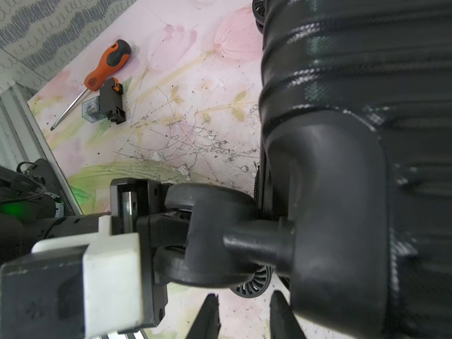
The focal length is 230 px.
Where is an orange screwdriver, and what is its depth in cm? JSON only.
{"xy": [116, 56], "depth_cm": 40.0}
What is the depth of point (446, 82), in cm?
7.3
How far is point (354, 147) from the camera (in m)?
0.078
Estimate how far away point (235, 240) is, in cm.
10.8
